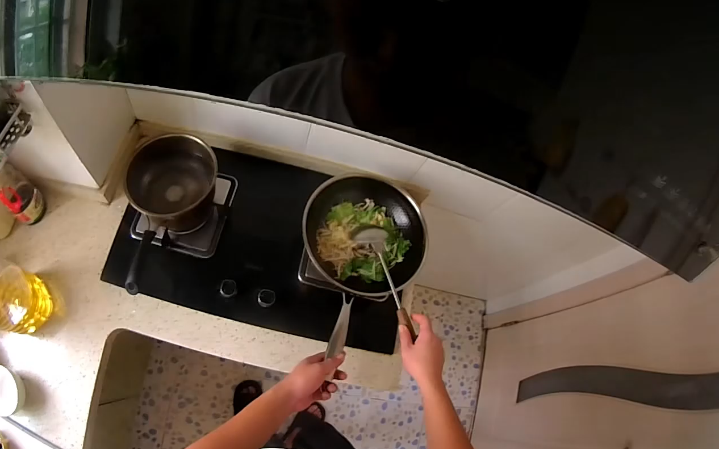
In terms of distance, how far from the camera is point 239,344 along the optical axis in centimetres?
74.3

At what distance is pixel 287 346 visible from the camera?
0.772 metres

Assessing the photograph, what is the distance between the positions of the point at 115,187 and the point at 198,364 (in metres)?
0.916

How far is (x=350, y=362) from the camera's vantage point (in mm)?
810

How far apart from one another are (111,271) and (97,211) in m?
0.202

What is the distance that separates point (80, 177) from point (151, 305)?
0.375 m

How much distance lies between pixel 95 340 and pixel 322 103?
2.434 feet

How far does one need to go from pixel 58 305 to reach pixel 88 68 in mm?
976

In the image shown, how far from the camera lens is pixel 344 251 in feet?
2.651

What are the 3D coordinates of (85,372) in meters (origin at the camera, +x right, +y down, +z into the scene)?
(-0.630, 0.353, 0.581)

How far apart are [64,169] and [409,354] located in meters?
0.889

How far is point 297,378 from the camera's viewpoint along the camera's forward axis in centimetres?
53.5

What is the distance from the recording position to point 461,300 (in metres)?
1.972

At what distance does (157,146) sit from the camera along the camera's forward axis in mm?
725

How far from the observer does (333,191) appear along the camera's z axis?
32.96 inches

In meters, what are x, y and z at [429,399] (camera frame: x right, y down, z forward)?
(0.128, 0.291, 0.534)

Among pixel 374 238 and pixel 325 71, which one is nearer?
pixel 325 71

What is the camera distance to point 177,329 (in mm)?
707

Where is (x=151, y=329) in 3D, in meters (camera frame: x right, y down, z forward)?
(-0.476, 0.246, 0.687)
